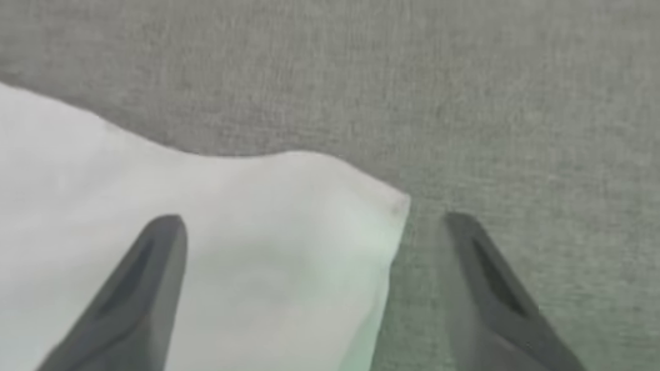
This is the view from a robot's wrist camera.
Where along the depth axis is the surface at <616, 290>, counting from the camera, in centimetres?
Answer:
15.2 cm or so.
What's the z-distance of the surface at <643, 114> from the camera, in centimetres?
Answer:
16.8 cm or so.
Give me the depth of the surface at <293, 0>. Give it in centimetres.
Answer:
Estimated at 17.5 cm.
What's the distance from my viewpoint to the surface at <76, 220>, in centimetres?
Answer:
Close to 13.5 cm.
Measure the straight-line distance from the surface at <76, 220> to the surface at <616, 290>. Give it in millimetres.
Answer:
About 126 mm, straight-line.
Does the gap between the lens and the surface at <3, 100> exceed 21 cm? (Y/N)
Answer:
N
